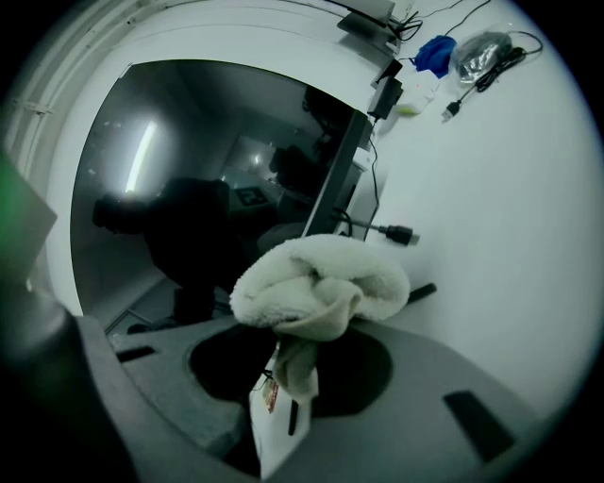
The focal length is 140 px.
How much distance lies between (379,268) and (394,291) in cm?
1.7

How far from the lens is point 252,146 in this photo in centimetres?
11.6

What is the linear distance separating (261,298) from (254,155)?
121 millimetres

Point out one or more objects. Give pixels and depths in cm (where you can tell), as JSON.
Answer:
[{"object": "white fluffy cloth", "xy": [321, 284], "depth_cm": 6.8}, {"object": "glossy screen", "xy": [190, 190]}]

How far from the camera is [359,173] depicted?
30.1 cm

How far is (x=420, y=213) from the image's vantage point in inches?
5.27

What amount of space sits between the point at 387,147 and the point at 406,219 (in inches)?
7.16

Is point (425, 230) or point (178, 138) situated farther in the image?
point (425, 230)

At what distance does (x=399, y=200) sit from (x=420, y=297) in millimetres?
133

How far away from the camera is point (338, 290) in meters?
0.063

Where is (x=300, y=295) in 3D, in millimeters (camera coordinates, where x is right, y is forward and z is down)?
(3, 67, 27)

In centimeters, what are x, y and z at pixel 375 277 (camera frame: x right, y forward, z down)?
(4.1, 6.7, 2.0)

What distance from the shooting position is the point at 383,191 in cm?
21.1

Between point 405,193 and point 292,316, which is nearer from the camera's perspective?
point 292,316

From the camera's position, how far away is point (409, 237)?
12.7 cm

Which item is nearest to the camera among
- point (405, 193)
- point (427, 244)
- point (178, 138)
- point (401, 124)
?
point (178, 138)

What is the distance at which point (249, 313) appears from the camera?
0.210 feet

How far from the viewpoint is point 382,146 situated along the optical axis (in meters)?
0.245
